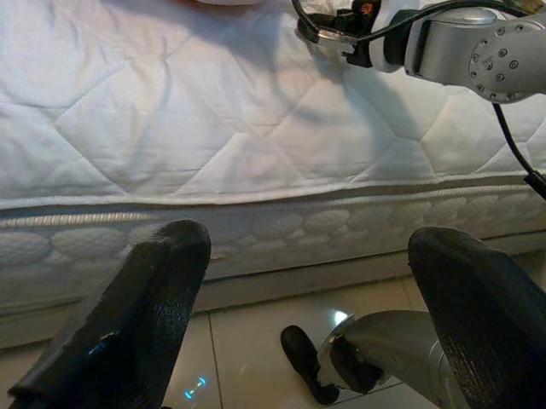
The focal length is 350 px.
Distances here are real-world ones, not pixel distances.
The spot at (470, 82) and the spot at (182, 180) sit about 25cm from each other.
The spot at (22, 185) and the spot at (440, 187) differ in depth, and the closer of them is the spot at (22, 185).
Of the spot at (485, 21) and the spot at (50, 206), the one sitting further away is the spot at (50, 206).
